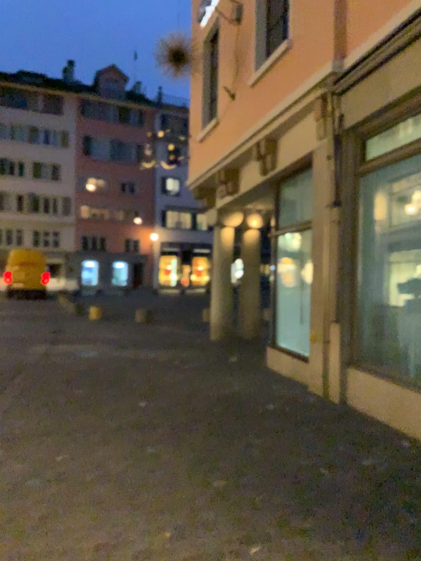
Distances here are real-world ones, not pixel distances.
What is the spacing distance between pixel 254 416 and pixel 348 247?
1971 mm

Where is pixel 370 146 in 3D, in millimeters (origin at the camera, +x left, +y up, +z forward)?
(-1606, 1273, 4734)

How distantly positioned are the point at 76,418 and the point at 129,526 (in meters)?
2.10

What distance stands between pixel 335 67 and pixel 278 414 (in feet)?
11.6

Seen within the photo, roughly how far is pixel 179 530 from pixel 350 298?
10.3 ft

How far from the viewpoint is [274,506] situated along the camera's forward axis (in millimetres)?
2721

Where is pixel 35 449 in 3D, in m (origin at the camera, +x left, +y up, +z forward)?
(1.35, -1.35, 3.66)

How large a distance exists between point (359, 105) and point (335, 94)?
1.68 ft

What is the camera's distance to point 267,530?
246 cm

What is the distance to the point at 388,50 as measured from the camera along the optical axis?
4.05m

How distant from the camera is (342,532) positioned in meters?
2.44

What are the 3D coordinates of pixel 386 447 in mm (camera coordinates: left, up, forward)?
(-1350, -1323, 3633)

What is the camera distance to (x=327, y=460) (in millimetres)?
3383

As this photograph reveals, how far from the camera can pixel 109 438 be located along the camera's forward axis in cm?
389

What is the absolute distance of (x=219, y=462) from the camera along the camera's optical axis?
338cm

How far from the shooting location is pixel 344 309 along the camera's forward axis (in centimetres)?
493

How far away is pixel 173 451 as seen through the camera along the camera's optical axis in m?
3.60

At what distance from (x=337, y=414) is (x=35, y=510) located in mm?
2904
